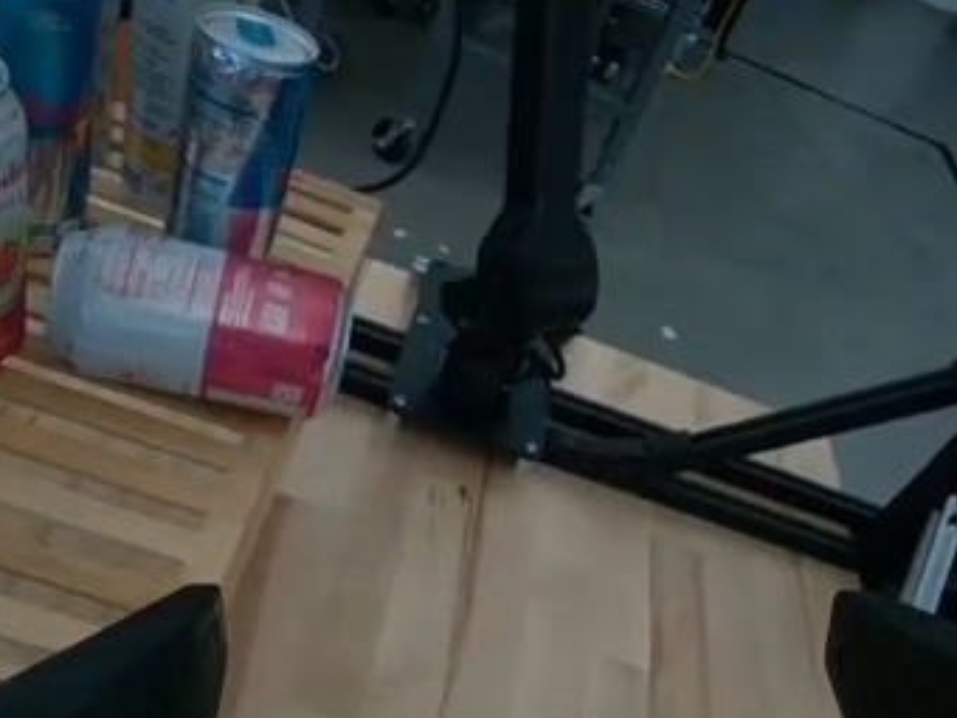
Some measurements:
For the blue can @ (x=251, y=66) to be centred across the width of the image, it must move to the right.
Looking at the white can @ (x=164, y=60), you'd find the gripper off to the right in this shot.
